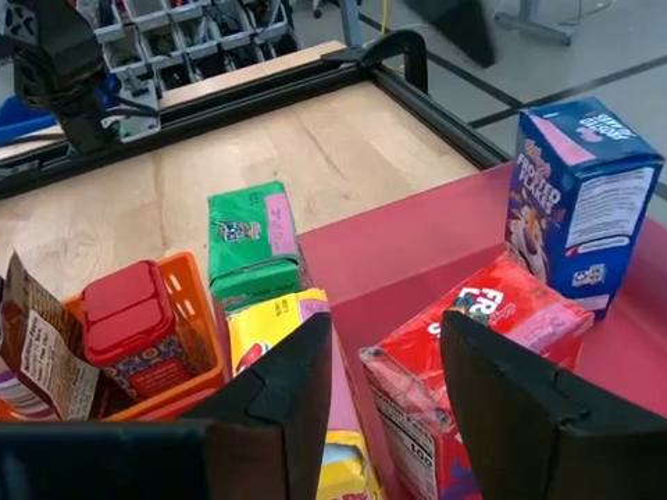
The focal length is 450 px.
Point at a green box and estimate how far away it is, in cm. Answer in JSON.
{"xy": [257, 263], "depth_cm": 19.9}
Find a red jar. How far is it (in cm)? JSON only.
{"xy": [142, 346], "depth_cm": 23.1}
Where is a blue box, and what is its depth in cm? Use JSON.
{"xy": [587, 165], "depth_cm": 21.0}
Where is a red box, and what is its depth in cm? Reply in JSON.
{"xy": [503, 297], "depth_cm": 16.1}
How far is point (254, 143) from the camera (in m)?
0.53
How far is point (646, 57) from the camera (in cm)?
219.3
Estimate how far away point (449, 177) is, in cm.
42.1
